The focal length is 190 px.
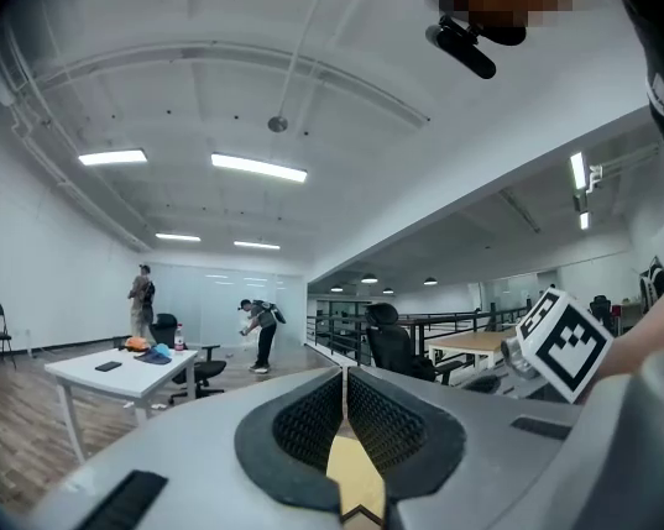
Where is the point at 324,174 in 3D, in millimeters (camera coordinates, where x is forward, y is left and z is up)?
(3520, 160, 1782)

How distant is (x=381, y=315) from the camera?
1200mm

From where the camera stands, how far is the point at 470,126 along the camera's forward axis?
1.40 meters

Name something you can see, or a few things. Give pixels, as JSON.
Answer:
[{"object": "table", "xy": [355, 486]}]

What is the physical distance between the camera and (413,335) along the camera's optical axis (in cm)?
201.5

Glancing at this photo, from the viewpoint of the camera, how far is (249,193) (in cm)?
407.2

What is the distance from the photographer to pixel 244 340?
5130 mm

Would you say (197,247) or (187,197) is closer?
(187,197)

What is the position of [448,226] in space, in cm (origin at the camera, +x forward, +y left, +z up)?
(471.4, -327.5, 113.1)

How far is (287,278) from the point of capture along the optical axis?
6174 millimetres

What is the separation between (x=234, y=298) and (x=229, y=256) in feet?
4.43

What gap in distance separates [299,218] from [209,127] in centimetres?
324.6

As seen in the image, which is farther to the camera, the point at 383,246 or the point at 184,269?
the point at 184,269

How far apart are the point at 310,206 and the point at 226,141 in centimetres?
248.4

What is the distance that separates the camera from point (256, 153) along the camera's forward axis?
2.94m

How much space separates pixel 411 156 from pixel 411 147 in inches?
5.65

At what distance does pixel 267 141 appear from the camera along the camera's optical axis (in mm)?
2696

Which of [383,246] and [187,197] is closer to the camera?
[383,246]
